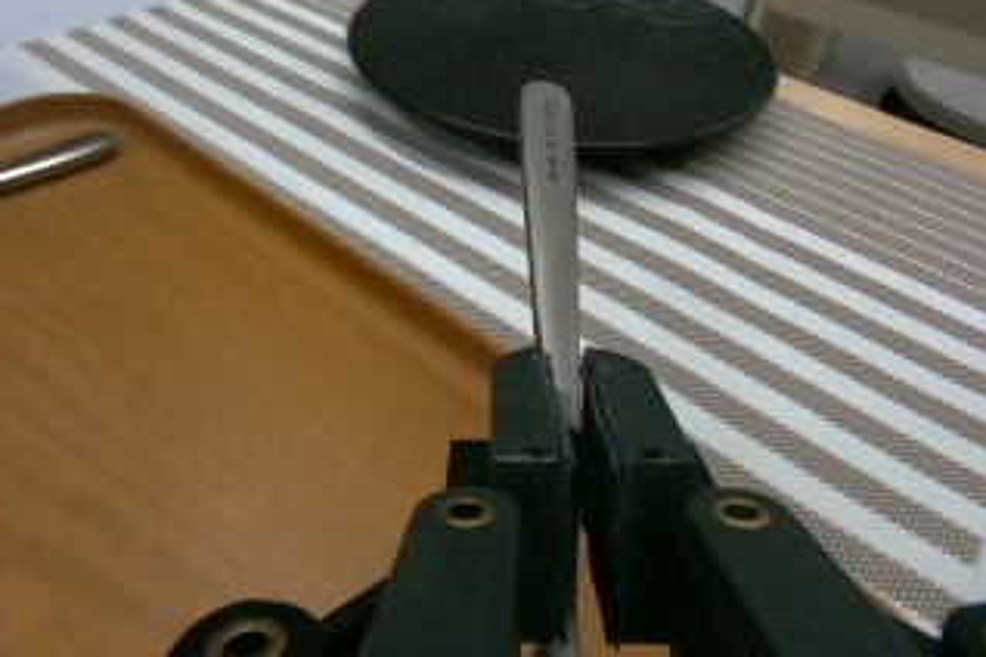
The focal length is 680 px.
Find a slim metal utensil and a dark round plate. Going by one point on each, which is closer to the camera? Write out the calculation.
Slim metal utensil: pixel (553, 221), depth ≈ 11.7 cm
Dark round plate: pixel (658, 60), depth ≈ 34.5 cm
Depths: 11.7 < 34.5
Closer: slim metal utensil
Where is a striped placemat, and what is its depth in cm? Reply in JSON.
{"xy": [844, 280], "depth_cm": 25.2}
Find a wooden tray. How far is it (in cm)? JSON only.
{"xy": [131, 392], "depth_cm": 19.0}
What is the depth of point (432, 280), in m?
0.235
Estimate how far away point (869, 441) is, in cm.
20.1
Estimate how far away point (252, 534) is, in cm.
16.4
